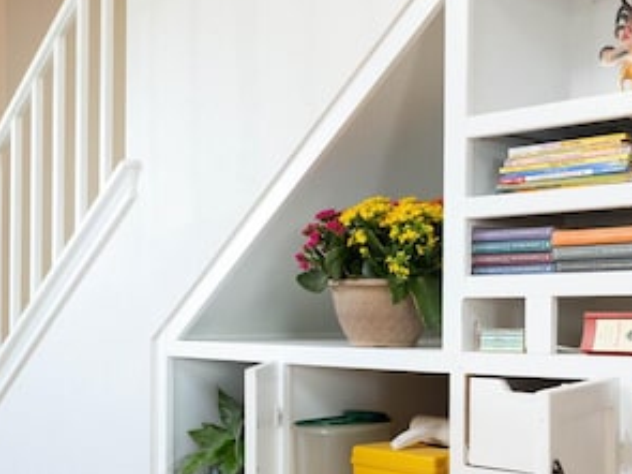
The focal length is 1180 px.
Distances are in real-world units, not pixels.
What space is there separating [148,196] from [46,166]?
8.14 feet

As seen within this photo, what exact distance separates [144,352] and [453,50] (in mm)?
1147

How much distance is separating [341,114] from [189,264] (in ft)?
1.91

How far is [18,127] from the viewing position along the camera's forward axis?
137 inches

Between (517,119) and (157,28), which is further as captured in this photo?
(157,28)

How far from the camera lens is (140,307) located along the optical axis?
293cm

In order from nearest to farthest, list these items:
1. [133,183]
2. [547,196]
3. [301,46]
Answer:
[547,196], [301,46], [133,183]

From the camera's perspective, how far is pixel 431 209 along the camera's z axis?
92.5 inches

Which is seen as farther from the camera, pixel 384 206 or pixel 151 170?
pixel 151 170

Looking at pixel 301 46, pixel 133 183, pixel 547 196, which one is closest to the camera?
pixel 547 196

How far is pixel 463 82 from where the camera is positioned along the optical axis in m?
2.19

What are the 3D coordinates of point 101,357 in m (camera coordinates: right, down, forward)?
(-0.56, 0.31, 3.05)

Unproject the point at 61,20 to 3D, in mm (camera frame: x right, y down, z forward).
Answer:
(-701, -593, 3307)

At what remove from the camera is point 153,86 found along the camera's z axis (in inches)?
116

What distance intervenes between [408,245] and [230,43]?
70cm

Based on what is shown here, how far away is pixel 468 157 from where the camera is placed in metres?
2.19

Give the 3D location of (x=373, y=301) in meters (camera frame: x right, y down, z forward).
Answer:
(0.12, 0.13, 2.40)

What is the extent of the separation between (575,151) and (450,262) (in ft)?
1.01

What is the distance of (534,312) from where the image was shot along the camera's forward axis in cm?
208

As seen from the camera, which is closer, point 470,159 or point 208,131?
point 470,159

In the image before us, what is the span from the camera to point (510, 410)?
2080 millimetres

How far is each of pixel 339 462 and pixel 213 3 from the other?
1.09 meters

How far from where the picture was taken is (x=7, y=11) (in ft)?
18.3
